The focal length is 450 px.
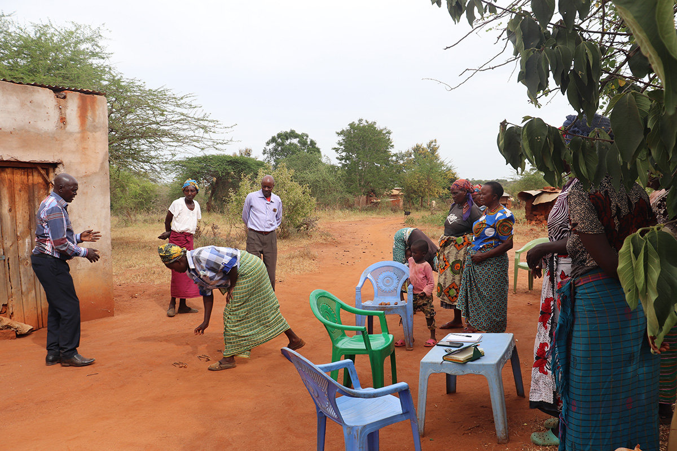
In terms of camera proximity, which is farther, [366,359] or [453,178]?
[453,178]

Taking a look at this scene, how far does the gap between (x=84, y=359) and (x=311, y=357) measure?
7.59 ft

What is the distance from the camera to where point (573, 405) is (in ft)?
7.36

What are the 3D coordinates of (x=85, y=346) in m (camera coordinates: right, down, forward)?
(-2.91, 1.39, 5.12)

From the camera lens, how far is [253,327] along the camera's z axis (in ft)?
14.6

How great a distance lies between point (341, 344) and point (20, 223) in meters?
4.54

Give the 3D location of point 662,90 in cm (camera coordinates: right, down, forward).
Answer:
(95, -40, 131)

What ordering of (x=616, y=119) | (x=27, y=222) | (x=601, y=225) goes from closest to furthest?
(x=616, y=119) < (x=601, y=225) < (x=27, y=222)

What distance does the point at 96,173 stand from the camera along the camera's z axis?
608 centimetres

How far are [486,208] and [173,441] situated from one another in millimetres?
3600

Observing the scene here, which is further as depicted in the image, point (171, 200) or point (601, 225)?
point (171, 200)

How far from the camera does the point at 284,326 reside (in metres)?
4.69

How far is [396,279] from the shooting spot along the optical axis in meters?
5.26

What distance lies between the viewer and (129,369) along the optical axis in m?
4.46

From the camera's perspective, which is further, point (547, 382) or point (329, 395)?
point (547, 382)

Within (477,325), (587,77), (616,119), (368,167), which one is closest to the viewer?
(616,119)

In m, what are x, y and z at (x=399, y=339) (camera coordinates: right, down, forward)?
(0.72, 1.35, 5.27)

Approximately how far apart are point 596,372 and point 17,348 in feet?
18.9

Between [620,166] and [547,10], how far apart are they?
0.58 m

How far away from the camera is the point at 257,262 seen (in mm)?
4531

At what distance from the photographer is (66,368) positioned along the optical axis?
14.7ft

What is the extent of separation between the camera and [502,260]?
14.1 feet

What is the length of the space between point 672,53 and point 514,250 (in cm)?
1272
